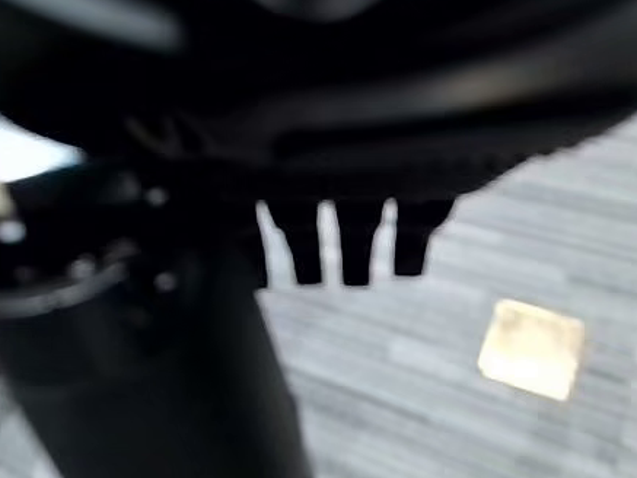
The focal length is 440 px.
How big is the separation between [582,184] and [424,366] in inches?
17.17

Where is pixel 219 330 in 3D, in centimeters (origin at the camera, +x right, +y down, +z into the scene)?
(-1.6, 1.5, 7.0)

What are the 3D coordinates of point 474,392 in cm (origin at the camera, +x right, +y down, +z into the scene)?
(24.0, 23.6, 63.9)

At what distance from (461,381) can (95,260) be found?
0.68 m

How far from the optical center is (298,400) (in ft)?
2.31

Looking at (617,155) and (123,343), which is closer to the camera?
(123,343)

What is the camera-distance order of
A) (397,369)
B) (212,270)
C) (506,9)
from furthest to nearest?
(397,369)
(212,270)
(506,9)

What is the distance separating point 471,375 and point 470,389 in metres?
0.02

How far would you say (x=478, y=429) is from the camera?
0.61 metres

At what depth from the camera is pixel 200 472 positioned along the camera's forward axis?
0.07m

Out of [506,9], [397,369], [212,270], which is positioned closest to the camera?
[506,9]

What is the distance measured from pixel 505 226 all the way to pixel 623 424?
358mm

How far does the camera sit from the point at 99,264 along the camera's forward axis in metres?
0.06

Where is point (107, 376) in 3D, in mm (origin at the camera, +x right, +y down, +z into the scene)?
(-30, 19, 62)

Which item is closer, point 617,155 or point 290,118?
point 290,118

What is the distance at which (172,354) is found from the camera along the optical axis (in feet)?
0.21

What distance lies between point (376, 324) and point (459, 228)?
23.3cm

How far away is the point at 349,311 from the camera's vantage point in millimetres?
756

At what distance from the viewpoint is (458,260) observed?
75.1 cm

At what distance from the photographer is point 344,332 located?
2.421ft

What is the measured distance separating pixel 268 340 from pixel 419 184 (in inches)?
1.58

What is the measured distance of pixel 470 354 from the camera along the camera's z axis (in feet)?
2.19

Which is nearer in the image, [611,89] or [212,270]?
[611,89]
